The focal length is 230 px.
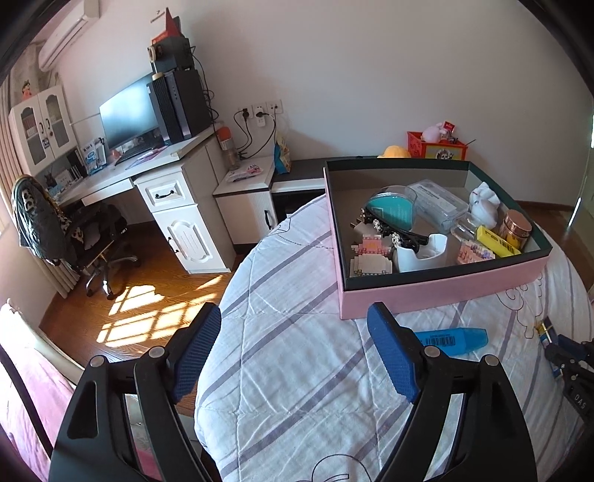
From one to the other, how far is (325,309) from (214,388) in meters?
0.13

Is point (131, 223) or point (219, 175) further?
point (131, 223)

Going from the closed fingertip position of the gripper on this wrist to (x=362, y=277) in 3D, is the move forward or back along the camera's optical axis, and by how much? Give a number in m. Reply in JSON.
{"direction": "forward", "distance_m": 0.039}

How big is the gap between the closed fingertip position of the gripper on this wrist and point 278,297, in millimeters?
104

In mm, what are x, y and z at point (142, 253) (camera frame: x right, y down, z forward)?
(-1204, 73, 1561)

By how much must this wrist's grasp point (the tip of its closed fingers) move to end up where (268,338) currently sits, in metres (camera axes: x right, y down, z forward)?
(-0.021, 0.052, 0.066)

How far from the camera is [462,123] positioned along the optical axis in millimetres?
1023

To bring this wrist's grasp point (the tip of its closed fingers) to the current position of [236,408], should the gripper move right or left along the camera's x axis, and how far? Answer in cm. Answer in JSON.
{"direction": "left", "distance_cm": 4.6}

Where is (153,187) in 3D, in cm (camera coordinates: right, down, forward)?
(-64.0, -26.2, 89.6)

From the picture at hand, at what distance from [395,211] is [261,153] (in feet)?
3.96

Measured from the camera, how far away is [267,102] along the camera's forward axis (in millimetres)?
1113

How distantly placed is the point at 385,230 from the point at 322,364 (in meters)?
0.15

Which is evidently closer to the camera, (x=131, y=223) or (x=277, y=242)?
(x=277, y=242)

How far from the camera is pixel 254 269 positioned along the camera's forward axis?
26.9 cm

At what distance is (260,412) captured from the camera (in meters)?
0.15

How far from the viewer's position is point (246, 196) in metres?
1.09

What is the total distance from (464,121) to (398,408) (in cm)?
165.3

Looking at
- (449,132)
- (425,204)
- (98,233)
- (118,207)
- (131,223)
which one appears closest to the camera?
(425,204)

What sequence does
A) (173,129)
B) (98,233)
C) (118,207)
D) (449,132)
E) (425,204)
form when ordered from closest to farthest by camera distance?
(425,204) < (173,129) < (449,132) < (98,233) < (118,207)

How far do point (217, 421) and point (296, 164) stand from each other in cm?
131.5

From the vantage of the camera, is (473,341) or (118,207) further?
(118,207)

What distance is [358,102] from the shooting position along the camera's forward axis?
107.5 cm

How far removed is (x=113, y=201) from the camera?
1620 millimetres

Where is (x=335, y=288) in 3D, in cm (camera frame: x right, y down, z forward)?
(4.5, 4.6, 23.3)

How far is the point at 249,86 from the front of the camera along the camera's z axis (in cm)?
104.9

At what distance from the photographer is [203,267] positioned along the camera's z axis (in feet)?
4.13

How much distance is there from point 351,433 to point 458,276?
0.517 ft
